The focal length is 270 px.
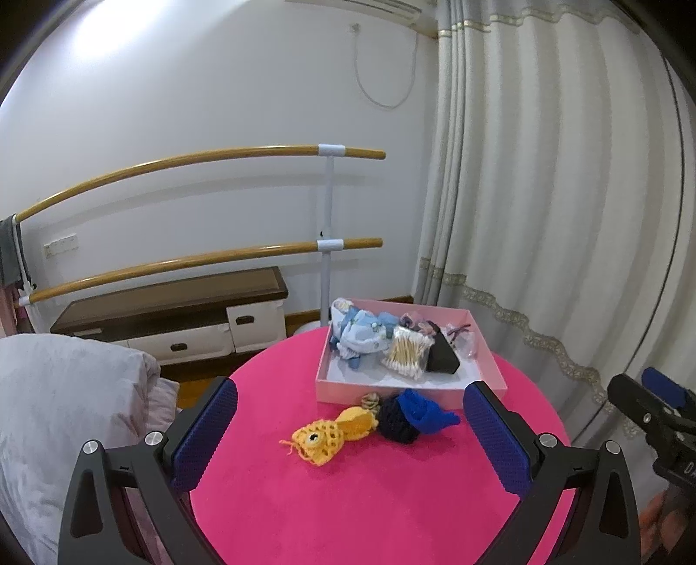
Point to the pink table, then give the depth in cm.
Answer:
(348, 500), 25.6 cm

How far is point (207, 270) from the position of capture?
1486 millimetres

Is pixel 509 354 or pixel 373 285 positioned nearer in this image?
pixel 509 354

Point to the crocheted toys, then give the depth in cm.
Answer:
[348,426], 32.5 cm

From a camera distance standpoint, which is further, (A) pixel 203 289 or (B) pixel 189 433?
(A) pixel 203 289

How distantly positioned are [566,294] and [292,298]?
1.600 meters

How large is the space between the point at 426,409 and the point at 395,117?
1.675m

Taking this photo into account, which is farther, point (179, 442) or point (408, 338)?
point (408, 338)

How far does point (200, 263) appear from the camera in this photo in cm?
115.1

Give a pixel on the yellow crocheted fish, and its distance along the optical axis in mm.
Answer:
[324, 437], 303 mm

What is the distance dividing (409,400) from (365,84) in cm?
164.9

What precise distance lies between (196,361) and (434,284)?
1559 mm

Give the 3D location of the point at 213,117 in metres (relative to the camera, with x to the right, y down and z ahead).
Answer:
(-0.698, -0.940, 1.049)

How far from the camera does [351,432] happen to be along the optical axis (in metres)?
0.329

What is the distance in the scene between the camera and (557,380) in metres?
0.968

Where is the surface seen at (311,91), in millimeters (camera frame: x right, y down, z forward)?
(-205, -1136, 1158)

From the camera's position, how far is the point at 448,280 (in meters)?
1.597

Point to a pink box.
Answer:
(433,396)

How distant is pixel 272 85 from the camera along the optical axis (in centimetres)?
106.7

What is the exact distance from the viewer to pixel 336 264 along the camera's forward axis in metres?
1.800

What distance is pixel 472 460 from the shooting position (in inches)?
11.79
